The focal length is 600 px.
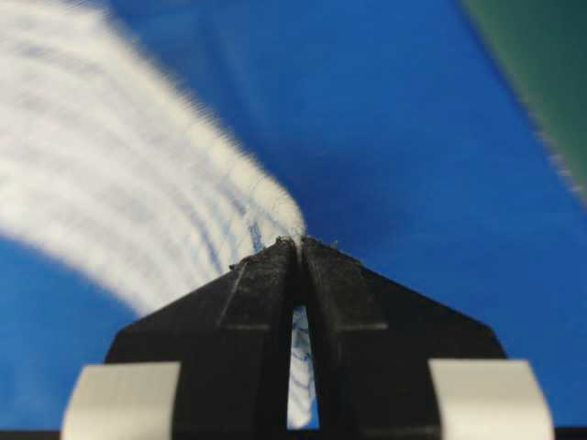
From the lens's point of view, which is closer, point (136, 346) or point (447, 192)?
point (136, 346)

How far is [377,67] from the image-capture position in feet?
1.345

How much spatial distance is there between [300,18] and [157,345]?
1.265ft

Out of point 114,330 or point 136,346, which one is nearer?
point 136,346

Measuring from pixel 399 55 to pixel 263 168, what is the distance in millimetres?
127

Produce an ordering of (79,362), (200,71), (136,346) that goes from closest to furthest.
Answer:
(136,346), (79,362), (200,71)

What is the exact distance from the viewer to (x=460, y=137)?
1.275 ft

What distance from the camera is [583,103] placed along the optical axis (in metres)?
0.392

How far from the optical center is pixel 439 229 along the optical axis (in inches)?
14.39

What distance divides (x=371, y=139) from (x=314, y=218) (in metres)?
0.068

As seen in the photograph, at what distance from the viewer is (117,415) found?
0.067 meters

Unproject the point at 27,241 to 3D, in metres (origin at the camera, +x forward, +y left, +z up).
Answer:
(0.360, 0.158, -0.008)

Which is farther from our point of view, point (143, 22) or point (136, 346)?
point (143, 22)

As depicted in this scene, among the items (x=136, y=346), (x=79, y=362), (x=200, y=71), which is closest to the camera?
(x=136, y=346)

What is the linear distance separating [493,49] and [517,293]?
0.175m

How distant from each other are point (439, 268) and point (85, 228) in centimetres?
21.0

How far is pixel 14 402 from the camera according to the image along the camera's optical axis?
323mm

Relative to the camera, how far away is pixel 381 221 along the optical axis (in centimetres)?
36.7

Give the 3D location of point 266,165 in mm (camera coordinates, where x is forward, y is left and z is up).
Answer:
(382, 15, 41)

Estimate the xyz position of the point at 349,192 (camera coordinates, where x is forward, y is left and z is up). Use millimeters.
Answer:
(375, -38, 23)

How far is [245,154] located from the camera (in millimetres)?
386

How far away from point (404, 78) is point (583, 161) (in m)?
0.127

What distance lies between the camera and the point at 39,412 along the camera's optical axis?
1.053 feet
